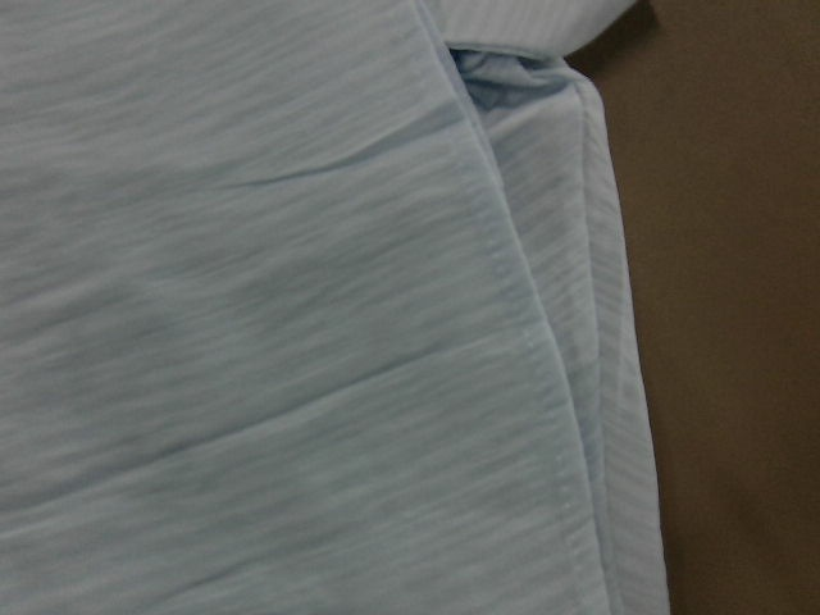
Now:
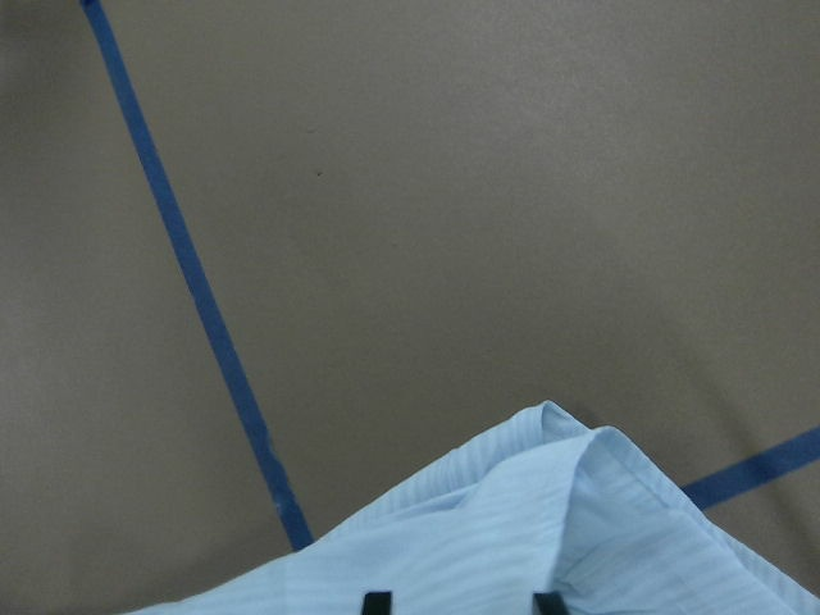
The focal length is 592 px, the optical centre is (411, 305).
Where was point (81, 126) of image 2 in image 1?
out of view
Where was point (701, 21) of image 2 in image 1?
out of view
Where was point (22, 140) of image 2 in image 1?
out of view
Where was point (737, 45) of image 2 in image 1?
out of view
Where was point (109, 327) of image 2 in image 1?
out of view
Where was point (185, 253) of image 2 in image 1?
out of view
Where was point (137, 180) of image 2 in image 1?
out of view
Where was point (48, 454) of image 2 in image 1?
out of view
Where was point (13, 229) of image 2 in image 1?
out of view
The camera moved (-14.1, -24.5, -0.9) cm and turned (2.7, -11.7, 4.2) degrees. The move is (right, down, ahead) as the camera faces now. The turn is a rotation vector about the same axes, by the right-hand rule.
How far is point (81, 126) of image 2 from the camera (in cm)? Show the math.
In image 1: out of view, so can't triangulate
Estimated depth: about 30.0 cm
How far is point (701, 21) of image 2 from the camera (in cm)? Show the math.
In image 1: out of view, so can't triangulate
Estimated depth: about 23.5 cm
